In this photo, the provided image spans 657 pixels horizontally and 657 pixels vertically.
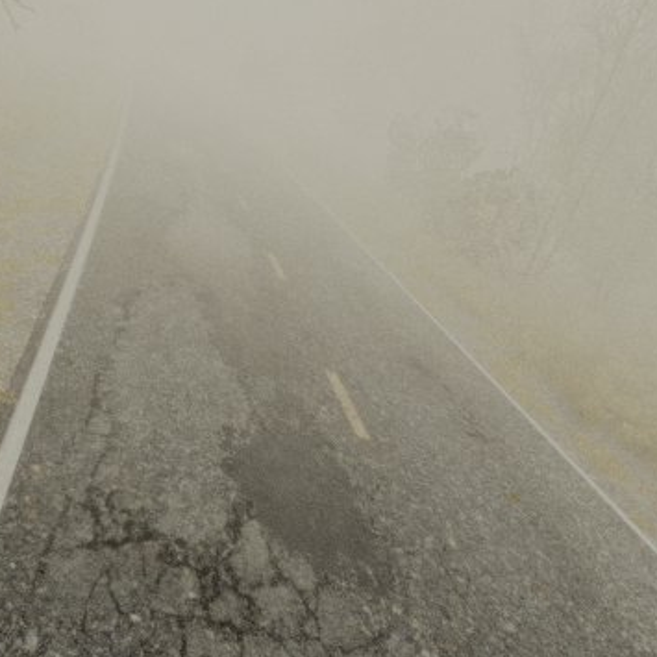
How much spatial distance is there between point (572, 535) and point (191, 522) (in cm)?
443

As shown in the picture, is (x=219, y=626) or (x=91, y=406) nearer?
(x=219, y=626)

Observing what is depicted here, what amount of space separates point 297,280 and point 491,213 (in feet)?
32.4

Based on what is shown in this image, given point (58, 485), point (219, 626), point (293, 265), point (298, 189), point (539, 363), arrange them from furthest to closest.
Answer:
point (298, 189)
point (539, 363)
point (293, 265)
point (58, 485)
point (219, 626)

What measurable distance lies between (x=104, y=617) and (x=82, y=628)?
0.52 ft

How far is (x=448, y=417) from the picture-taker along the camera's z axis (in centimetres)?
848

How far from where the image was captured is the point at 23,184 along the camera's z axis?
11.2m

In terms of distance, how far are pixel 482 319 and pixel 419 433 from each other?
825 centimetres

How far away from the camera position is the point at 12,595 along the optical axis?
357 cm

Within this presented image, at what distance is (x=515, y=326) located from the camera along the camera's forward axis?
604 inches

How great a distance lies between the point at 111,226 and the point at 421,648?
8786 mm

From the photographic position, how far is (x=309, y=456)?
243 inches

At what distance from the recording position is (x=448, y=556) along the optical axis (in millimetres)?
5622

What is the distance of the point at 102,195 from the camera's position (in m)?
12.3

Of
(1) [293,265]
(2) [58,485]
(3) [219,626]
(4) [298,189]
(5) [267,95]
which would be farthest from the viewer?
(5) [267,95]

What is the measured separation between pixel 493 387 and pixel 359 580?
6.27 m

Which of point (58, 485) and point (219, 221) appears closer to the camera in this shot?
point (58, 485)

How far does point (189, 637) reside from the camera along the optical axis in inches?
150

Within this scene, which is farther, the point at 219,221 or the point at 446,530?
the point at 219,221

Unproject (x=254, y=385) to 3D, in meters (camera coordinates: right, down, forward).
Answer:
(-0.92, 0.68, 7.07)

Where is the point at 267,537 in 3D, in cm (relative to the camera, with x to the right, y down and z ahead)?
(-53, 171, 487)
